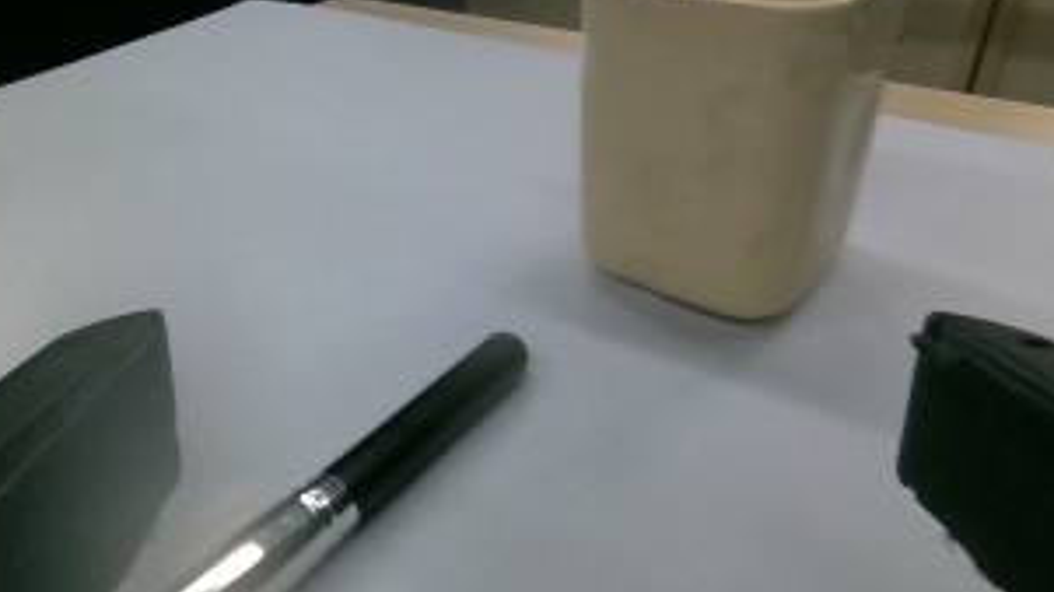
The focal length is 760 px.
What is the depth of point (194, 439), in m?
0.236
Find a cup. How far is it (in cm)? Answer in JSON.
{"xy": [730, 71], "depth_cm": 20.8}
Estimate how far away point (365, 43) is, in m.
0.531
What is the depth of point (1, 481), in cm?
6.0
